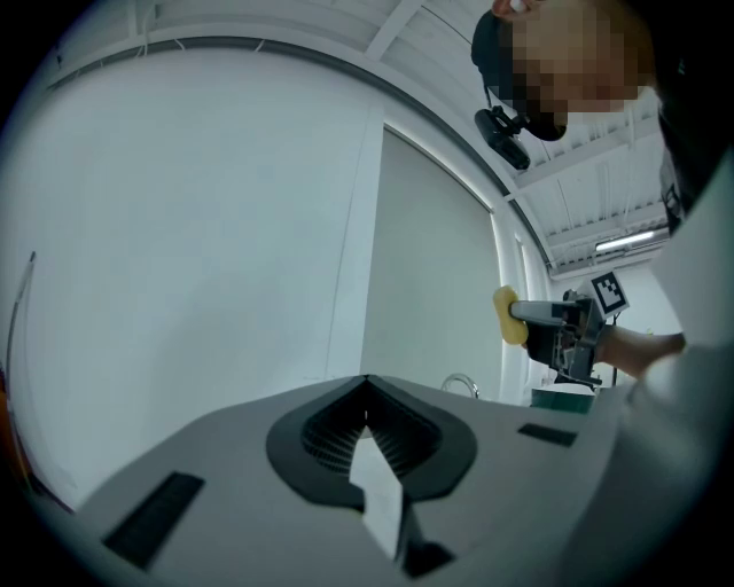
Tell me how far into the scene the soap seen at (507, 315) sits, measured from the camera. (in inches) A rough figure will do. About 8 in.
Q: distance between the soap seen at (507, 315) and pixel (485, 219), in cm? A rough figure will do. Somewhere around 184 cm.
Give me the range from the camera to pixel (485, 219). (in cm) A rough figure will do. Maybe 151 cm.
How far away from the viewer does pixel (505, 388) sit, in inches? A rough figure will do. Roughly 48 in from the viewpoint.
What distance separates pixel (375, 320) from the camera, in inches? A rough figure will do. Pixel (375, 320) sits about 28 in away.
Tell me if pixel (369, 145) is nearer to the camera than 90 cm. yes
